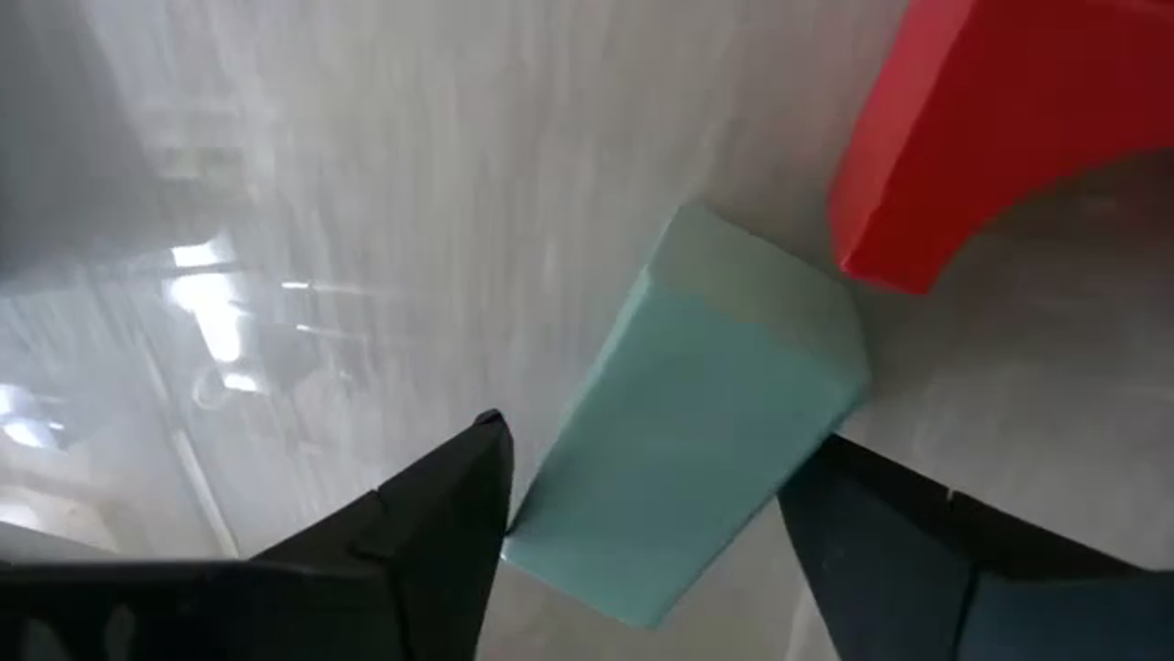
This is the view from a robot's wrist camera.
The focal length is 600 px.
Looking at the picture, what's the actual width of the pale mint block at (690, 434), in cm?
Just about 2.9 cm.
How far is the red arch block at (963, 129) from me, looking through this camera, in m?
It's 0.053 m away.
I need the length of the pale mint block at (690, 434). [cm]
My estimate is 6.5 cm.
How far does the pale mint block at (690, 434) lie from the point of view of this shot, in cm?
7.8 cm or so.
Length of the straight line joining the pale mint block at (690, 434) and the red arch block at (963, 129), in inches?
My estimate is 1.8 in.
